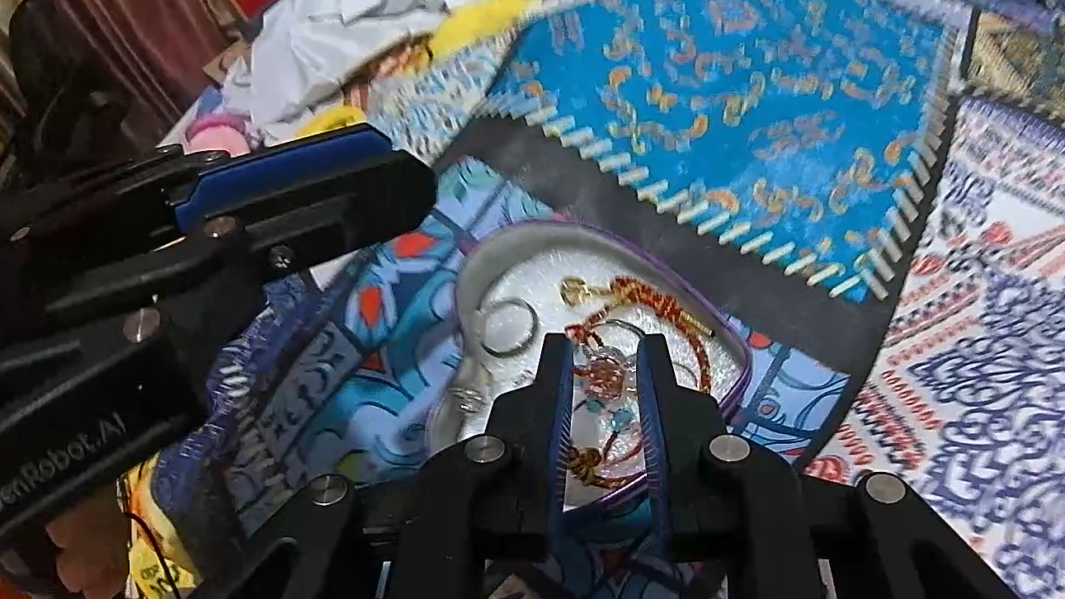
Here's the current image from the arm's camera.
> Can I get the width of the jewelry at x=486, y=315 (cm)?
about 2.0 cm
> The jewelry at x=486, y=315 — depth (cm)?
about 17.2 cm
